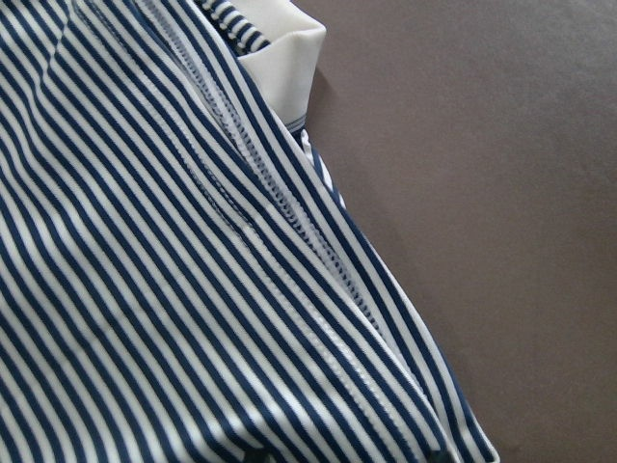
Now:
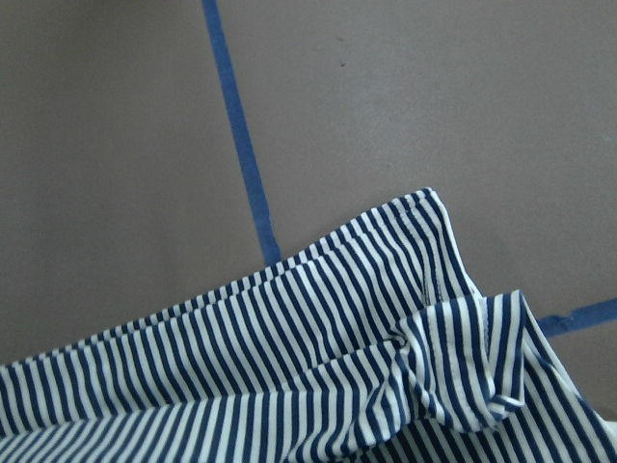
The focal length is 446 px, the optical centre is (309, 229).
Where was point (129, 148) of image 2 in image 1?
out of view
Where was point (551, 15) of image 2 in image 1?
out of view
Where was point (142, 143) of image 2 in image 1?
out of view
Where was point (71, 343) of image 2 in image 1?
out of view
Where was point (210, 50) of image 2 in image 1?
out of view
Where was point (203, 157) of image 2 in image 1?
out of view
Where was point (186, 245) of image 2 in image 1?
out of view
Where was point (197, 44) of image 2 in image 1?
out of view
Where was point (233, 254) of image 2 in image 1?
out of view
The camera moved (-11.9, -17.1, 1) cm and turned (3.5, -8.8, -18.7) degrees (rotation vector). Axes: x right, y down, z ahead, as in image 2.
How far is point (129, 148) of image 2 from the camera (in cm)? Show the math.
Match in image 1: out of view, so can't triangulate
Depth ≈ 26.8 cm
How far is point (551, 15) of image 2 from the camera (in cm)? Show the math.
Match in image 1: out of view, so can't triangulate
Depth ≈ 29.0 cm
